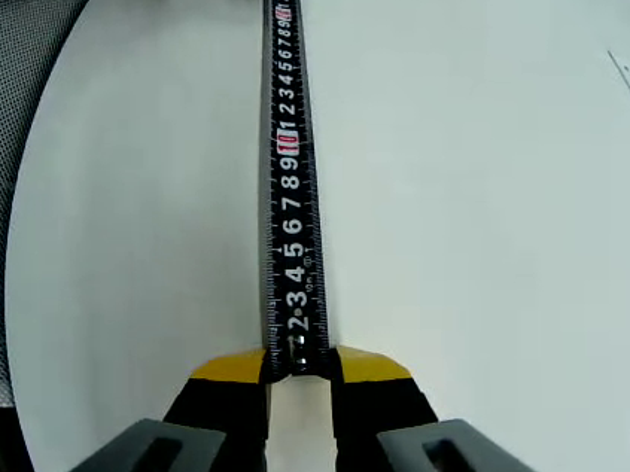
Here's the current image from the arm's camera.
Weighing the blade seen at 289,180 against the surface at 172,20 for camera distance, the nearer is the blade seen at 289,180.
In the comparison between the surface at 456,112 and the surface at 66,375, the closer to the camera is the surface at 66,375.
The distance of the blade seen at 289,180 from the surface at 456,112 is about 11.0 cm.
